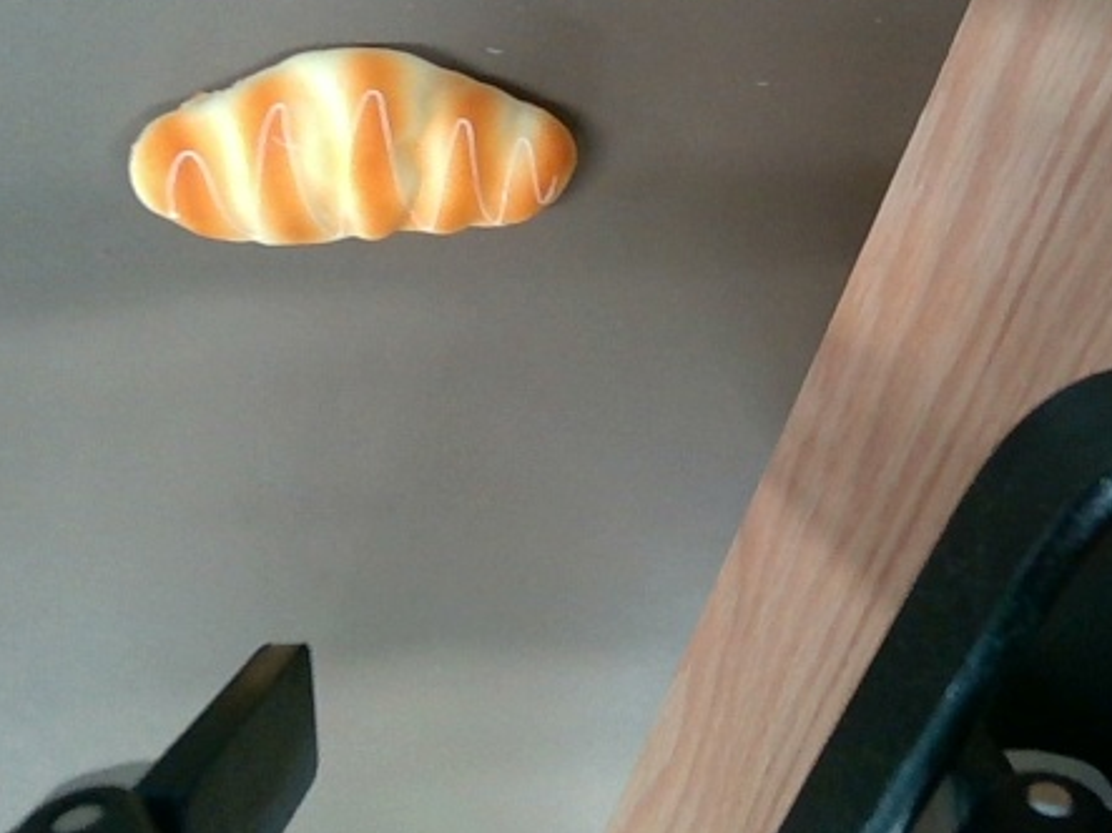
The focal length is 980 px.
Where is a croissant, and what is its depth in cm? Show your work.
Location: (355, 151)
Edge pixels: (130, 161), (568, 127)
Apparent size = sqrt((568 - 130)**2 + (161 - 127)**2) = 439 px
True size ~ 13.5 cm
Depth = focal length * true size / apparent size = 980 * 13.5 / 439 = 30.1 cm
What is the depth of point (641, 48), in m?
0.340
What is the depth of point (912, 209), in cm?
17.1
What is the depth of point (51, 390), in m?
0.343
